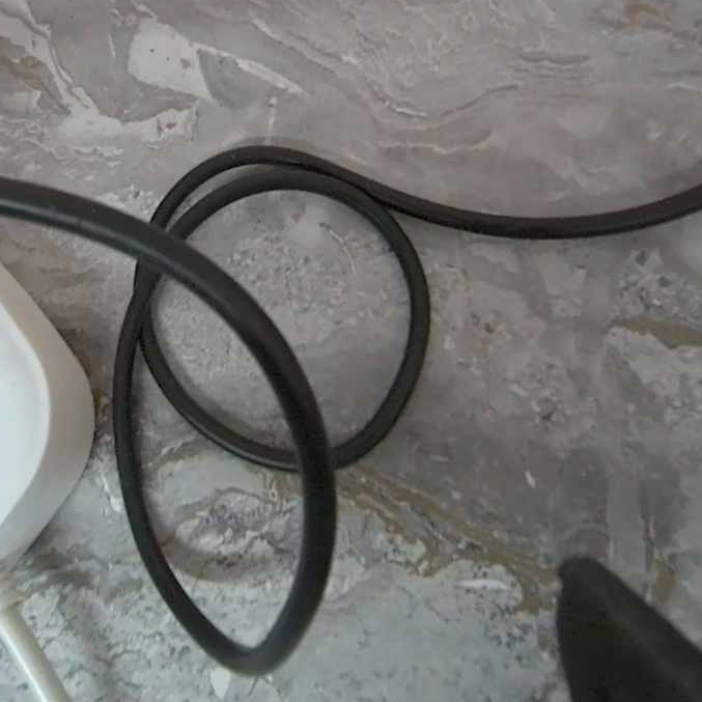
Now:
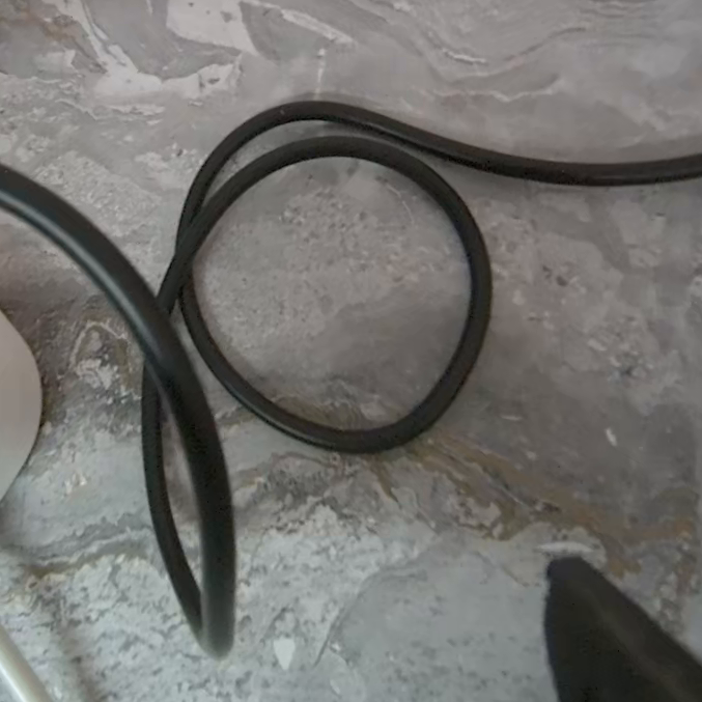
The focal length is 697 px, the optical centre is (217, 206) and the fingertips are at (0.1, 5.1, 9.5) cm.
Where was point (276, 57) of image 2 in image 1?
[230, 104]
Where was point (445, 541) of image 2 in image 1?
[373, 577]
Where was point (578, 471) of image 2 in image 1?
[498, 511]
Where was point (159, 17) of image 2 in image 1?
[121, 61]
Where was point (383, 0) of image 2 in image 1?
[332, 53]
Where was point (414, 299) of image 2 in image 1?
[352, 342]
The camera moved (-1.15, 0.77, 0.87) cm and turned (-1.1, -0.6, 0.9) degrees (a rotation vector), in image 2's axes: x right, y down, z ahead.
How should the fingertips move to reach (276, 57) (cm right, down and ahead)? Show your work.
Same point in image 1: (230, 104)
Lens distortion: small
With the camera's turn undone = (230, 104) rotated by (1.1, 0.6, -0.9) degrees = (236, 90)
Disparity in x = 236 - 276 = -40 px
Pixels from centre = 236 - 217 = 19 px
Depth = (focal length * move right - pixels from centre * move ahead) / disparity = (697 * (-1.15) - 19 * 0.87) / (-40) = (-801.55 - 16.53) / (-40) = -818.08 / (-40) = 20.5 cm
Right of the camera ~ 1.7 cm
Down from the camera ~ -4.1 cm
Offset = (right, down, depth) - fingertips = (1.7, -4.1, 20.5) - (0.1, 5.1, 9.5) = (1.6, -9.2, 11.0) cm
Between the fingers? no
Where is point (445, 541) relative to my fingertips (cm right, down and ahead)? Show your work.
Same point in image 1: (373, 577)
Lens distortion: small
With the camera's turn undone = (373, 577) rotated by (1.1, 0.6, -0.9) degrees = (385, 558)
Disparity in x = 385 - 445 = -60 px
Pixels from centre = 385 - 217 = 168 px
Depth = (focal length * move right - pixels from centre * move ahead) / disparity = (697 * (-1.15) - 168 * 0.87) / (-60) = (-801.55 - 146.16) / (-60) = -947.71 / (-60) = 15.8 cm
Right of the camera ~ 5.2 cm
Down from the camera ~ 7.1 cm
Offset = (right, down, depth) - fingertips = (5.2, 7.1, 15.8) - (0.1, 5.1, 9.5) = (5.1, 2.0, 6.3) cm
Between the fingers? no
